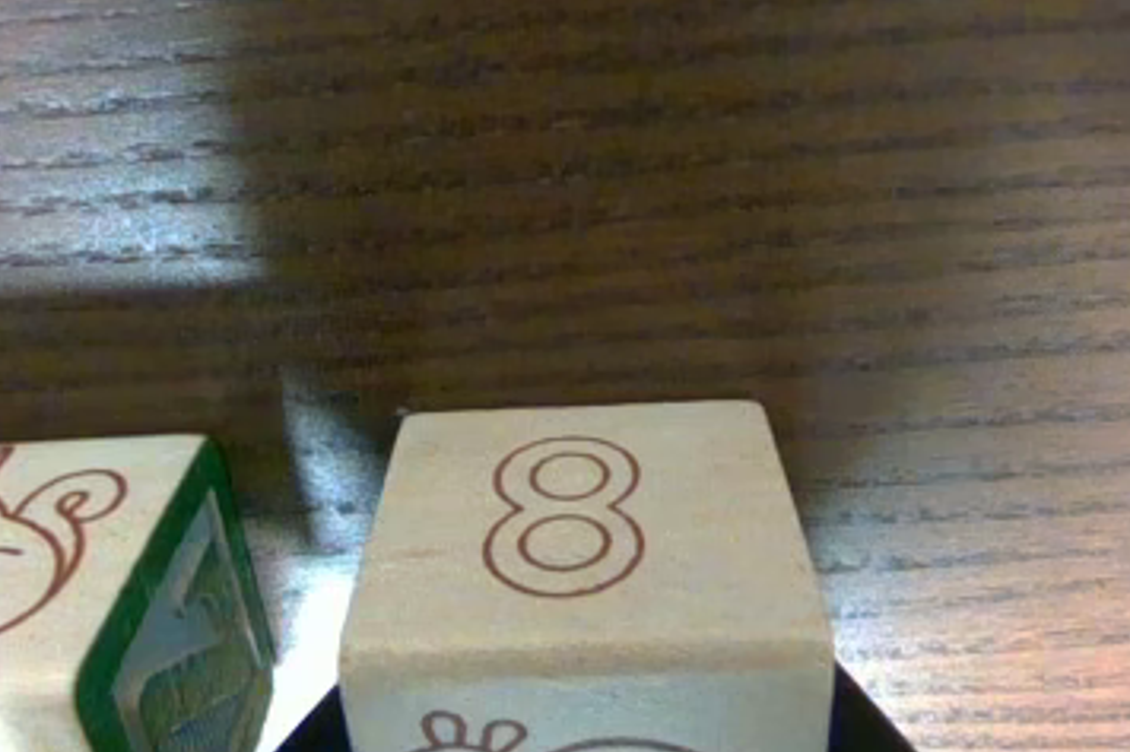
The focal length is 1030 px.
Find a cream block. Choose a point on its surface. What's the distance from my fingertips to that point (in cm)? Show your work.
Where the fingertips would meet: at (575, 726), depth ≈ 9.5 cm
Cream block: at (582, 642), depth ≈ 6.6 cm
Forward = object depth - fingertip depth = 6.6 - 9.5 = -2.9 cm
Right of the fingertips ≈ 0.0 cm
Down from the fingertips ≈ -1.6 cm
Total distance = √(forward² + right² + down²) = √((-2.9)² + 0.0² + (-1.6)²) = 3.3 cm
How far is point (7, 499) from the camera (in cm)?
8.0
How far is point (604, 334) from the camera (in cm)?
8.5
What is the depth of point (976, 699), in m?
0.10
